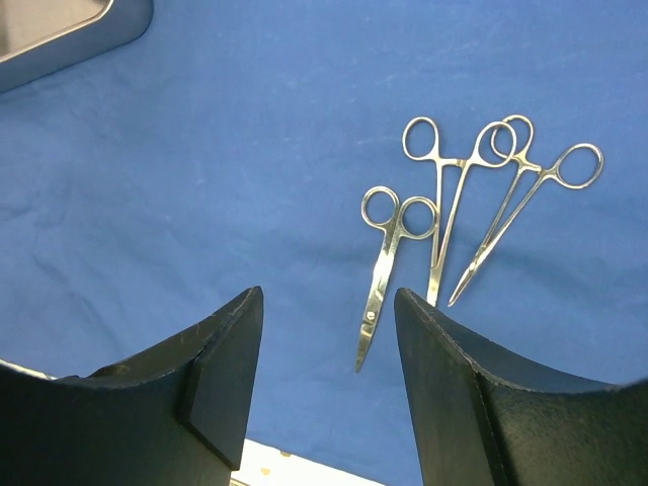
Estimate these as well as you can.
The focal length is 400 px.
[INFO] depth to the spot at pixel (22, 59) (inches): 13.0
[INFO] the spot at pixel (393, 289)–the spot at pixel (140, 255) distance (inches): 8.7
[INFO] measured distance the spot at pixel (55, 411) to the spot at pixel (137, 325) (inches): 13.4
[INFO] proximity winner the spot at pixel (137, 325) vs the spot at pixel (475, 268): spot at pixel (475, 268)
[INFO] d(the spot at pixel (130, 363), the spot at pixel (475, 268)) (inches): 8.7
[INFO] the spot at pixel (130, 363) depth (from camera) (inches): 3.1
